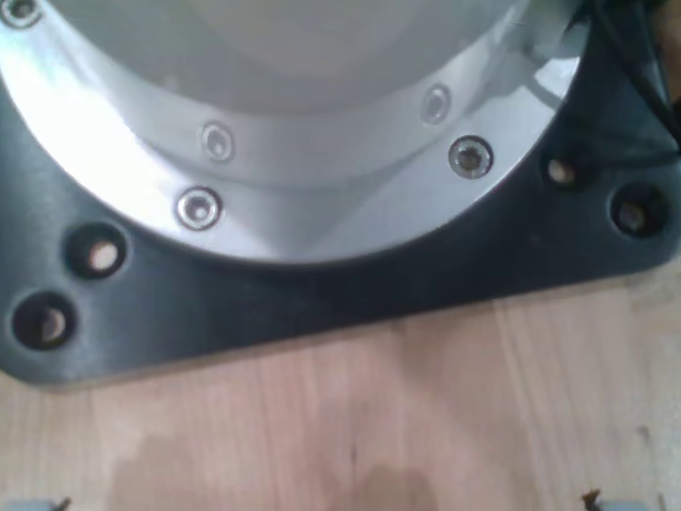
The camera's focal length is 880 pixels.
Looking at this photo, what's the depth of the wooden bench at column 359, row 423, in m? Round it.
Somewhere near 0.18 meters.
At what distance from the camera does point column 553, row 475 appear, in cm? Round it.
The camera is 18 centimeters from point column 553, row 475.
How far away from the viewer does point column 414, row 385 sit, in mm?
Roughly 182 millimeters.
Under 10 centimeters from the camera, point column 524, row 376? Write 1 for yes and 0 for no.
0
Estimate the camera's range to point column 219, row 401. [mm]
Its depth is about 180 millimeters.
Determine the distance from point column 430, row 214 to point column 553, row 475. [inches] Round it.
It's about 2 inches.
